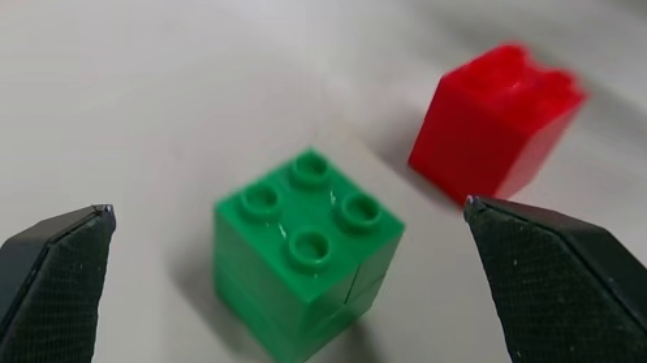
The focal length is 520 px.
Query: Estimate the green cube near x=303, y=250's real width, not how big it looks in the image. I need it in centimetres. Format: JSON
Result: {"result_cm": 4.3}
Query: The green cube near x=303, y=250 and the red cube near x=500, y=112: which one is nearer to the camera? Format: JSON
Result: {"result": "green cube"}
